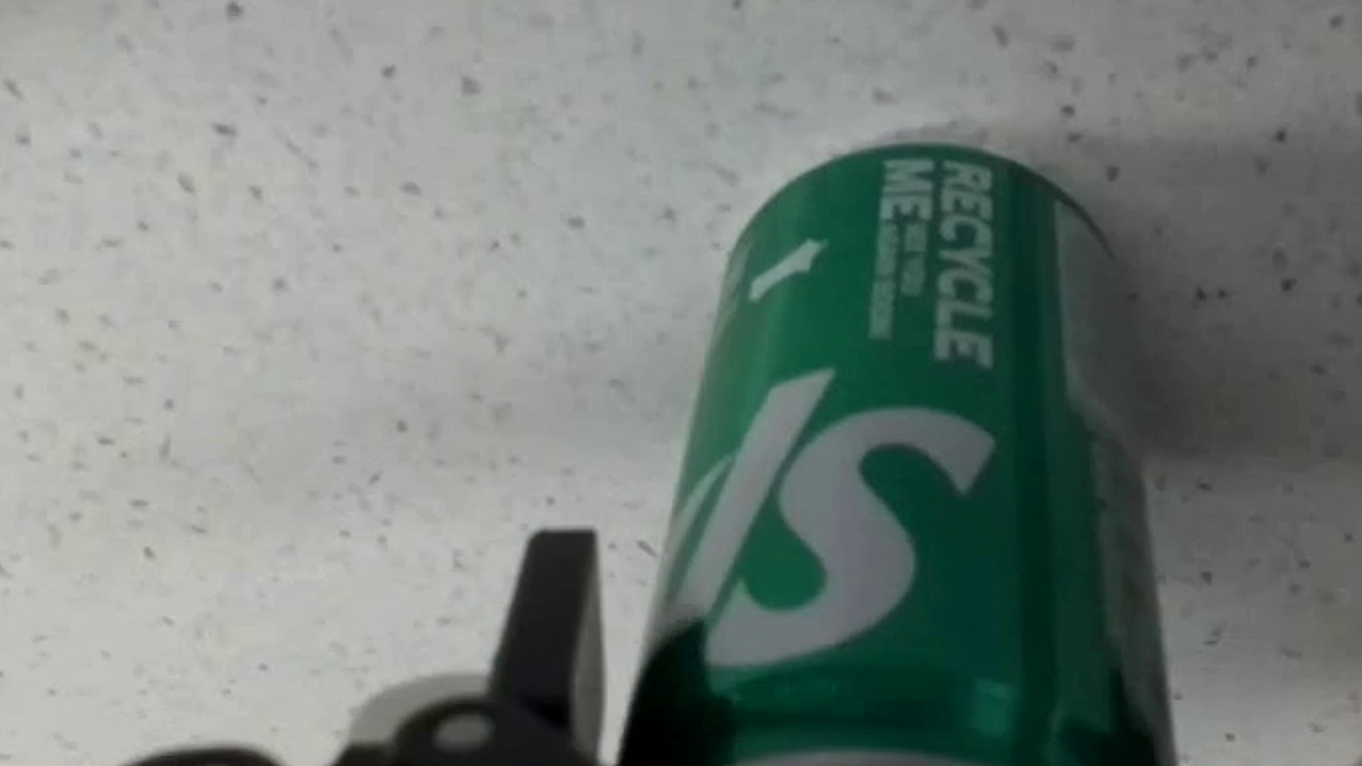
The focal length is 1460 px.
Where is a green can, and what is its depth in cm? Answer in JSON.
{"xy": [905, 680], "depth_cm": 12.9}
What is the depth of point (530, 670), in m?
0.129
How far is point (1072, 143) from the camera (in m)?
0.198
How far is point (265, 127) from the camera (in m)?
0.213
